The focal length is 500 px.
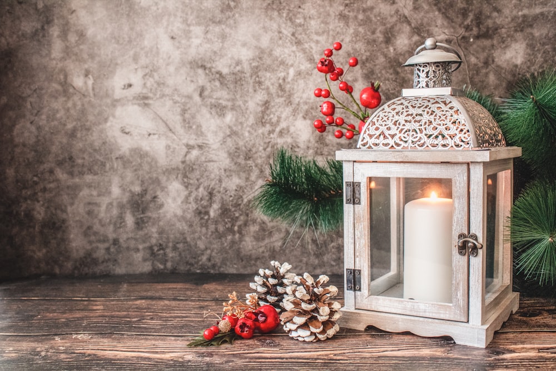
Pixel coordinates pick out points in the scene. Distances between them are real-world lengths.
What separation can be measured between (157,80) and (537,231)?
1.21m

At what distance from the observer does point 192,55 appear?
1634 millimetres

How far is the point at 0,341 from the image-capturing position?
1.09 m

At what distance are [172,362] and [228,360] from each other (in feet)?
0.35

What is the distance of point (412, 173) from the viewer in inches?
38.3

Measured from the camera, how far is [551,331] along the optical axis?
3.48 ft

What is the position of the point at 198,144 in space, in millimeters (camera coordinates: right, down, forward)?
(-263, -137, 1658)

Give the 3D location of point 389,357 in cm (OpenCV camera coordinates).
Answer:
(21, 33, 95)

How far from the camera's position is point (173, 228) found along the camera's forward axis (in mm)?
1695

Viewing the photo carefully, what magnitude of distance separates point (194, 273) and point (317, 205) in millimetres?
564

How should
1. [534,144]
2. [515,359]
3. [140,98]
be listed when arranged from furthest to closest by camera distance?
[140,98] > [534,144] > [515,359]

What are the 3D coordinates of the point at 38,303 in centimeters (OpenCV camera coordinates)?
(-67, 33, 139)

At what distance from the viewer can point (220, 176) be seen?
5.45ft

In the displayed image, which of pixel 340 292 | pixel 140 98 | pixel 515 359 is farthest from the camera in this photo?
pixel 140 98

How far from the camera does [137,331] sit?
1129mm

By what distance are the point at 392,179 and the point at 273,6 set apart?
84 cm

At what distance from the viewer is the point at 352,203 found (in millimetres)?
1038

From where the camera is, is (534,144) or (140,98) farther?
(140,98)

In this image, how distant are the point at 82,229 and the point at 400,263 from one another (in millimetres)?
1154

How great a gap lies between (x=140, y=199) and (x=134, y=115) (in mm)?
285

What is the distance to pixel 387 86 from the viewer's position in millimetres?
1544

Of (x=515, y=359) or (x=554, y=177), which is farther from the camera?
(x=554, y=177)

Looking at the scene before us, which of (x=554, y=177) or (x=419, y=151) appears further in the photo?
(x=554, y=177)
